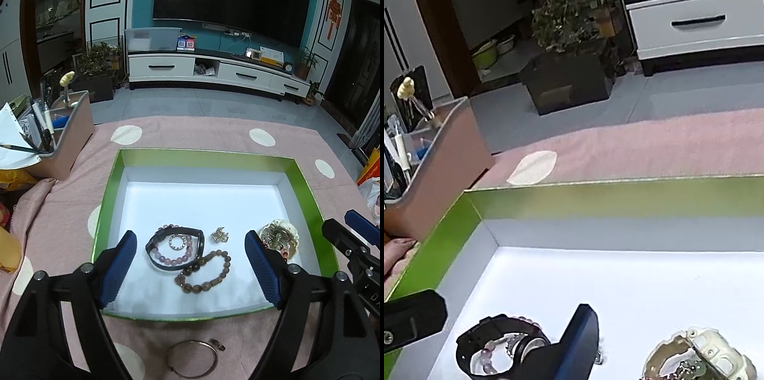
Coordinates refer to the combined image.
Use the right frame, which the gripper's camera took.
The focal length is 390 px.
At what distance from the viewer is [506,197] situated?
332mm

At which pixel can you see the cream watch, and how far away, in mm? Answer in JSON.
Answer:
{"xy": [722, 358], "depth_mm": 173}

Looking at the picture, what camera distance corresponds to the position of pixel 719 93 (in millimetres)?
1439

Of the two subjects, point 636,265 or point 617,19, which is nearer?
point 636,265

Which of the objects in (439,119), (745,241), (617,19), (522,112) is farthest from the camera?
(522,112)

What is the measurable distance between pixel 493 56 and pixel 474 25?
345 millimetres

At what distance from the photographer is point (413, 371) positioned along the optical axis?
10.84 inches

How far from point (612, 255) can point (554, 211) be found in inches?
2.34

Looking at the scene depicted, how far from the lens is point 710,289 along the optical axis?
10.06 inches

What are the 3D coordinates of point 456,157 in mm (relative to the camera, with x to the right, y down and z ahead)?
(-156, -42, 496)

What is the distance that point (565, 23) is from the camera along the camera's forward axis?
5.956 feet

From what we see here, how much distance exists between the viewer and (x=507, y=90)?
2422 millimetres

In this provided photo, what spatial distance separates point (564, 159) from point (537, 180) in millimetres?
42

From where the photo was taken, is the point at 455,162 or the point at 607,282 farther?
the point at 455,162

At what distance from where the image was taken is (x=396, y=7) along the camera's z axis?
91.76 inches

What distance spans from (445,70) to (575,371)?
2780 millimetres

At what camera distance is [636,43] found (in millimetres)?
1706

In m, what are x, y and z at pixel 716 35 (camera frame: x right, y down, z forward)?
(0.586, -0.687, 1.543)
